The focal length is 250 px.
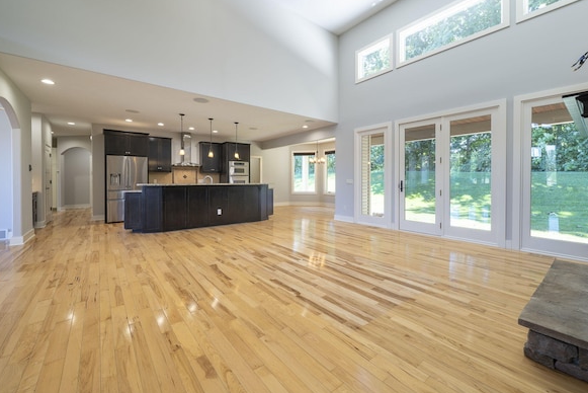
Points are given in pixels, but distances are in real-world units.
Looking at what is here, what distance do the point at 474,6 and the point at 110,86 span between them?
647cm

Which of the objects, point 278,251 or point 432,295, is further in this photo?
point 278,251

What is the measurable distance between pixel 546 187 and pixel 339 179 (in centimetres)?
407

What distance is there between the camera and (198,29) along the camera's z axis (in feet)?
15.1

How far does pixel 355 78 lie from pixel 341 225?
12.2ft

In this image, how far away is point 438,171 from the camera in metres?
4.81

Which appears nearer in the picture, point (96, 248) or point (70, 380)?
point (70, 380)

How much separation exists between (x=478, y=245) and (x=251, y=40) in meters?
5.76

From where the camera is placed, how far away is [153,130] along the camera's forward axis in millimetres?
7935

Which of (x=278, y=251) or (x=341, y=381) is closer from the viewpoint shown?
(x=341, y=381)

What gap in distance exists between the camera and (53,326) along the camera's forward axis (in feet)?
6.04

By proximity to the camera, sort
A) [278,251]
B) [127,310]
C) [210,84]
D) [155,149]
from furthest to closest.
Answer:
[155,149] > [210,84] > [278,251] > [127,310]

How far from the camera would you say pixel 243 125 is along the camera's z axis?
7.38 m

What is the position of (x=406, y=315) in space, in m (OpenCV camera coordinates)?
(0.88, 0.93, 1.99)

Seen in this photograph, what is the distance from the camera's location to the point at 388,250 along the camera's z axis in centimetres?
388

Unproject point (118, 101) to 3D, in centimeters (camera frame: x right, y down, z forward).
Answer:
(-358, -194, 518)

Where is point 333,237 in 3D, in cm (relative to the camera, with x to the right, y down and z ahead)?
(75, 78, 484)

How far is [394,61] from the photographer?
217 inches

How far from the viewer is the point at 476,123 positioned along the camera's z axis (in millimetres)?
4388

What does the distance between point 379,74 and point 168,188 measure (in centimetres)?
540

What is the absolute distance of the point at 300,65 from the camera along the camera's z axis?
602cm

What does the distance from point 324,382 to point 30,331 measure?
203 cm

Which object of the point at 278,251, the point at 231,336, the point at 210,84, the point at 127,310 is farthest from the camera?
the point at 210,84
